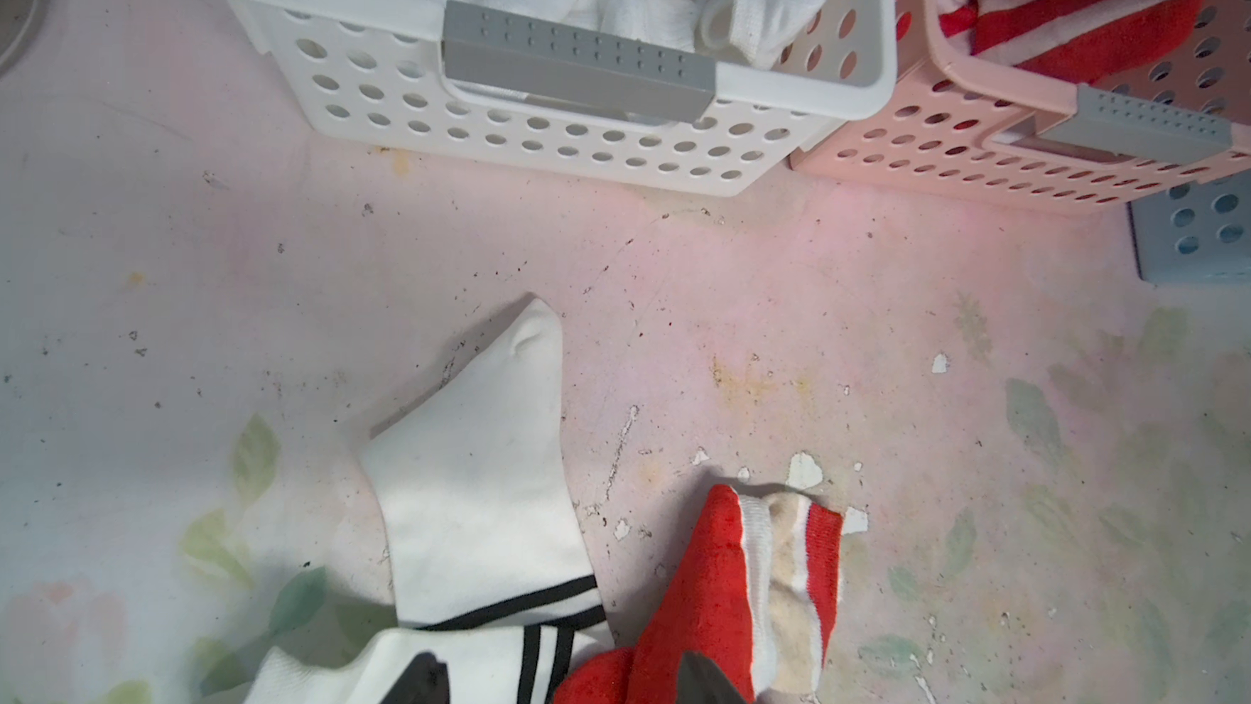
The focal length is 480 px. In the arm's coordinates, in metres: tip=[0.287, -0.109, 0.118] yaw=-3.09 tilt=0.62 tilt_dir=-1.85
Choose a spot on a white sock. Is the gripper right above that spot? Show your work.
White sock: at (474, 507)
Going straight down, the gripper lands at: (506, 548)
Error right in the picture ~ -0.013 m
Error up in the picture ~ 0.016 m
Picture right, in the arm's axes = (cos(yaw), sin(yaw)) = (cos(-3.09), sin(-3.09)) = (-0.999, -0.052)
Picture up, in the arm's axes = (-sin(yaw), cos(yaw)) = (0.052, -0.999)
Move = error right * picture right + error up * picture up = -0.013 * (-0.999, -0.052) + 0.016 * (0.052, -0.999) = (0.014, -0.015) m
Goal = tip + move = (0.287, -0.109) + (0.014, -0.015) = (0.301, -0.124) m
Distance to move = sqrt(0.014**2 + (-0.015)**2) = 0.021 m
Lined up (within 0.02 m)? 0.021 >= 0.02, so no
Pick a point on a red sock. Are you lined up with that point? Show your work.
Red sock: at (687, 580)
Going straight down, the gripper lands at: (506, 548)
Error right in the picture ~ 0.070 m
Error up in the picture ~ -0.012 m
Picture right, in the arm's axes = (cos(yaw), sin(yaw)) = (cos(-3.09), sin(-3.09)) = (-0.999, -0.052)
Picture up, in the arm's axes = (-sin(yaw), cos(yaw)) = (0.052, -0.999)
Move = error right * picture right + error up * picture up = 0.070 * (-0.999, -0.052) + (-0.012) * (0.052, -0.999) = (-0.071, 0.008) m
Goal = tip + move = (0.287, -0.109) + (-0.071, 0.008) = (0.216, -0.101) m
Distance to move = sqrt((-0.071)**2 + 0.008**2) = 0.071 m
Lined up (within 0.02 m)? 0.071 >= 0.02, so no
